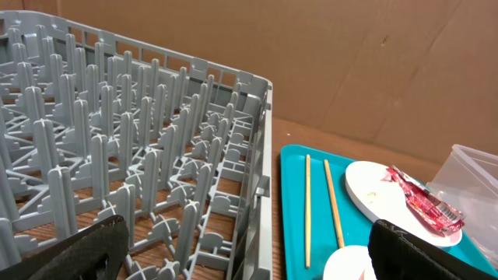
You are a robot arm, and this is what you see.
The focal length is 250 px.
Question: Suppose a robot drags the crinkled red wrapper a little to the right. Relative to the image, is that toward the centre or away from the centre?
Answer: away from the centre

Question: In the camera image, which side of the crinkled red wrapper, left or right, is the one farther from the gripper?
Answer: right

